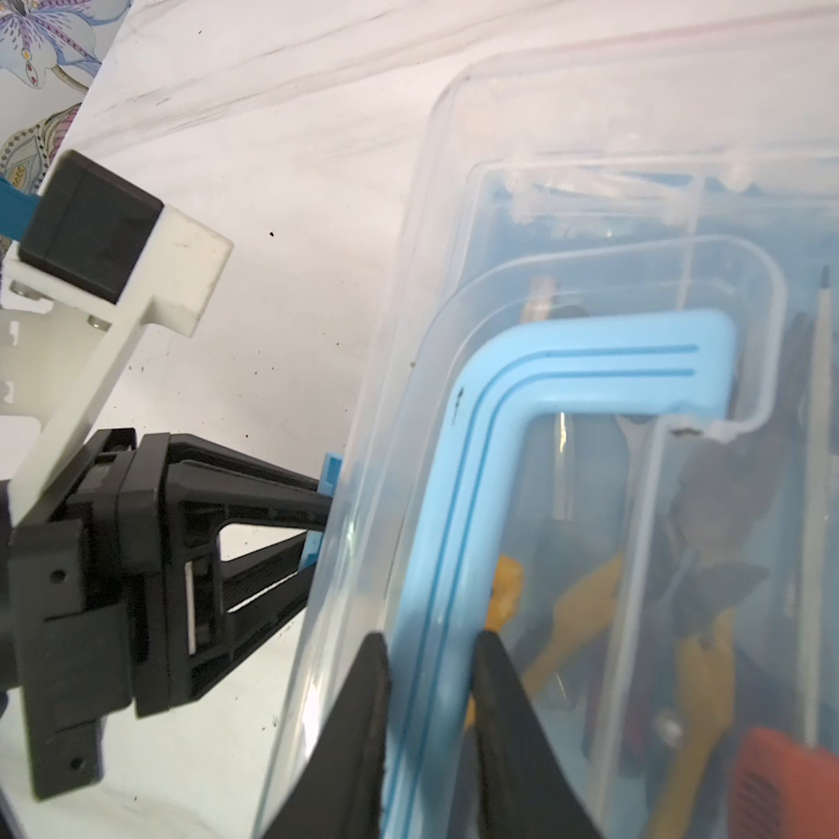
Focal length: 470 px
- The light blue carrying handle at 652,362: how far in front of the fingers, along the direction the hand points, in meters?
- 0.023 m
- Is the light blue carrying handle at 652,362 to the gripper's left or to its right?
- Right
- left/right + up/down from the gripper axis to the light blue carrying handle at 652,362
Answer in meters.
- 0.045 m right, 0.052 m up
